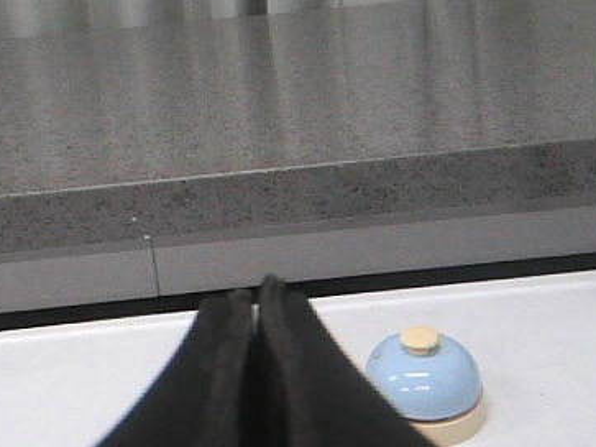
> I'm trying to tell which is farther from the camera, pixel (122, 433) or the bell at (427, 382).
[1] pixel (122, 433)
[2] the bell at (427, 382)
[2] the bell at (427, 382)
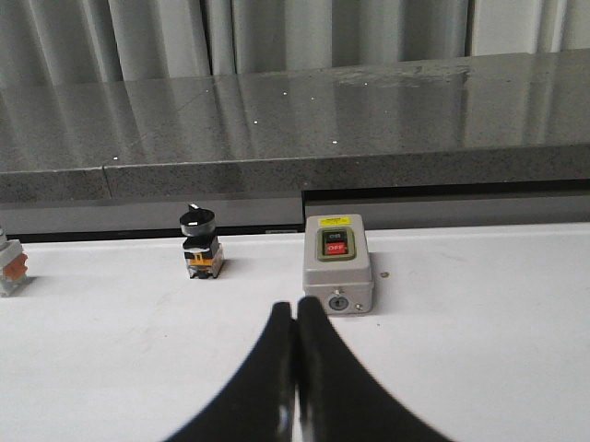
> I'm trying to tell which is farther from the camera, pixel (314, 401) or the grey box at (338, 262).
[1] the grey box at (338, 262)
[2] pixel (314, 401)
[1] the grey box at (338, 262)
